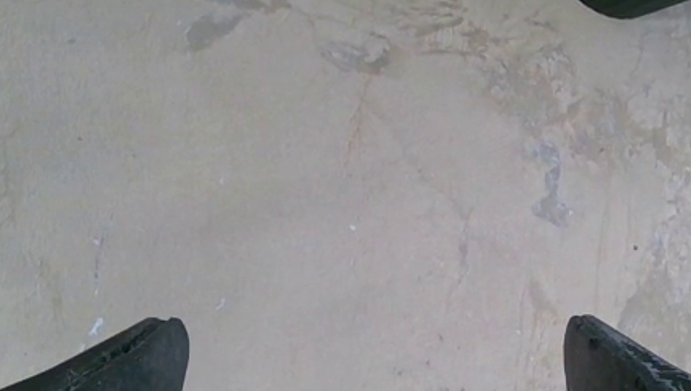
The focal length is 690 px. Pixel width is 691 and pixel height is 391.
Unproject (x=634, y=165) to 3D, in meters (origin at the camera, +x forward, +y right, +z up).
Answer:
(0.504, 0.218, 0.022)

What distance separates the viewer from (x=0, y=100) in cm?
30.2

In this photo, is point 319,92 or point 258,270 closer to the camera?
point 258,270

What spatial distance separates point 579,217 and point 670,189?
0.112 metres

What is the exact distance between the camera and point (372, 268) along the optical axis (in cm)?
37.7

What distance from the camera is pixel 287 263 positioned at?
0.352 m

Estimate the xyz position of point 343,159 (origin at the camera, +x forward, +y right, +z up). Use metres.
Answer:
(0.379, 0.000, 0.019)

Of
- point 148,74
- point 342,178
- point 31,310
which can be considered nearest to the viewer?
point 31,310

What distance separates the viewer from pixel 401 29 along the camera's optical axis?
0.415 metres

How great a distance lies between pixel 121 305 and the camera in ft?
1.019

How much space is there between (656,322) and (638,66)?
7.85 inches

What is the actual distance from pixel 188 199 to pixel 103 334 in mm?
71

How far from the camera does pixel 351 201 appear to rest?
0.377 meters

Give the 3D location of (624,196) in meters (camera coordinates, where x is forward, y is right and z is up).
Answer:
(0.492, 0.206, -0.001)

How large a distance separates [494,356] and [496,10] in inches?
8.91

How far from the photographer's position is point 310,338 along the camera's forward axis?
1.151ft

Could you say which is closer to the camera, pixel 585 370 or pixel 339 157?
pixel 585 370

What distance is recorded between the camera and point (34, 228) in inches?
11.78

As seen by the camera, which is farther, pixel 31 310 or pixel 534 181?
pixel 534 181

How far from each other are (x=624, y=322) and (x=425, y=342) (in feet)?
0.571

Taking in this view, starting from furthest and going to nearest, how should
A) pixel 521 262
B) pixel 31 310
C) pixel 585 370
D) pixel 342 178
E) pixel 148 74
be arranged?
pixel 521 262, pixel 342 178, pixel 148 74, pixel 31 310, pixel 585 370

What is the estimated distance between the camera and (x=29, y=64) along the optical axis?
1.017ft

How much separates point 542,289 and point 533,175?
7.5cm
